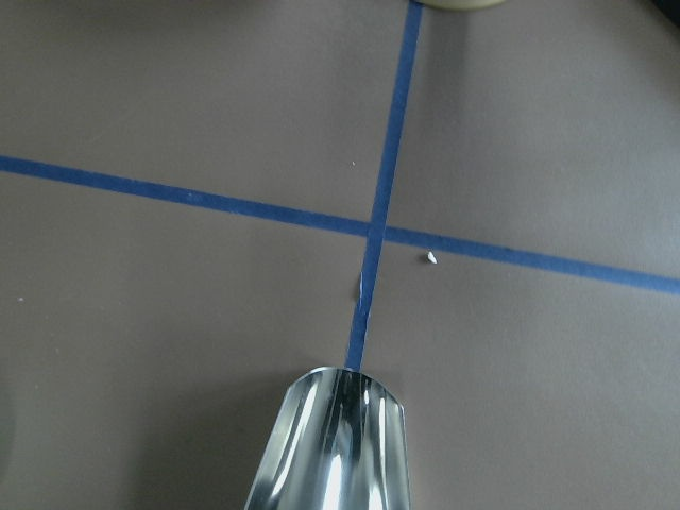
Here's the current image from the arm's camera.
Input: From where this photo was taken, how far away is the metal scoop at (335,446) in cm? Answer in a sentence.
Output: The photo places the metal scoop at (335,446) at a depth of 28.7 cm.
Input: Let me know the depth of the spot at pixel (179,174). Give it in cm. Answer in a sentence.
Output: Seen from the camera, the spot at pixel (179,174) lies at a depth of 32.0 cm.
Input: For this image, determine the depth of the spot at pixel (442,358). Give it in cm. Answer in a sentence.
Output: Seen from the camera, the spot at pixel (442,358) lies at a depth of 31.3 cm.
Input: Depth to the spot at pixel (445,48), please. Give it in cm. Answer in a sentence.
Output: The camera depth at the spot at pixel (445,48) is 33.2 cm.
Input: If you measured straight from the metal scoop at (335,446) to the spot at pixel (44,493) with a ruler, what would you get in cm? Answer in a sentence.
Output: As the crow flies, the metal scoop at (335,446) to the spot at pixel (44,493) is 18.2 cm.
Input: Compute the norm of the vector from the spot at pixel (442,358) to the spot at pixel (179,174). Give it in cm. Answer in a sentence.
Output: A string stretched from the spot at pixel (442,358) to the spot at pixel (179,174) would measure 20.7 cm.
